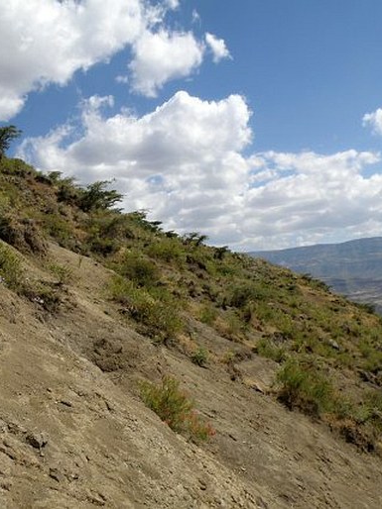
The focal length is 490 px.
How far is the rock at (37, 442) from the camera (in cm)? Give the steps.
Edge pixels: (25, 440), (48, 440)
Physical size ≈ 24.6 cm
Size in pixels = 48 − 25 = 23 px
Depth = focal length × physical size ÷ size in pixels = 490 × 24.6 ÷ 23 = 524.1 cm
